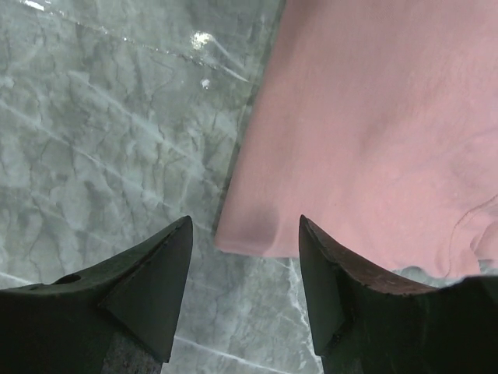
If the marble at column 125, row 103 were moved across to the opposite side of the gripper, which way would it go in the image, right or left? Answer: right
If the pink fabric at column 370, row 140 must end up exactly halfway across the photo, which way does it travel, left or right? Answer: left
